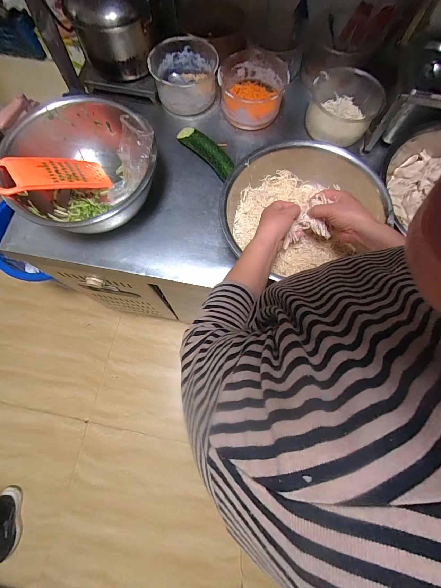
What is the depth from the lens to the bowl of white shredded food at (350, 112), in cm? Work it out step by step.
Opposite edges: (356, 68), (334, 145)
True size across the line of sight: about 21.0 cm
Size in pixels = sqrt((356 - 334)^2 + (145 - 68)^2) = 80 px
Focal length: about 270 px
Distance = focal length * true size / size in pixels = 270 * 21.0 / 80 = 70.9 cm
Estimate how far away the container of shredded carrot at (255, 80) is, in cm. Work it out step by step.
Opposite edges: (253, 48), (253, 130)
True size across the line of sight: about 22.2 cm
Size in pixels = 130 - 48 = 82 px
Distance = focal length * true size / size in pixels = 270 * 22.2 / 82 = 73.1 cm
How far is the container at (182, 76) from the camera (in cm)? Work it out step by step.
Opposite edges: (182, 36), (182, 117)
True size across the line of sight: about 21.8 cm
Size in pixels = 117 - 36 = 81 px
Distance = focal length * true size / size in pixels = 270 * 21.8 / 81 = 72.7 cm
